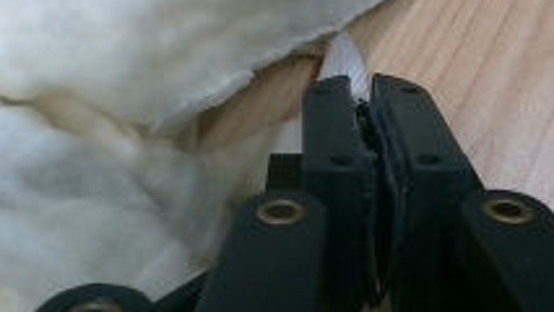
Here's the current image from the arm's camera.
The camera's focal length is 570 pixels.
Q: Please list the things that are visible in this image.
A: Gripper, crumpled fabric, wood-grain surface
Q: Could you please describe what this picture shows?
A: A black two-fingered gripper is positioned over a light wooden surface, beside crumpled, cream-white fabric.
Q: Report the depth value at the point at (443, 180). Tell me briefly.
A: Roughly 0.077 m.
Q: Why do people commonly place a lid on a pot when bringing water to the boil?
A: A lid keeps heat in, so the water boils sooner.
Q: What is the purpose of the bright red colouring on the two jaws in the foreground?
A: The jaws are black, not red.
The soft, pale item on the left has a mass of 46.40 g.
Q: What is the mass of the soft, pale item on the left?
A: Its mass is 46.40 g.
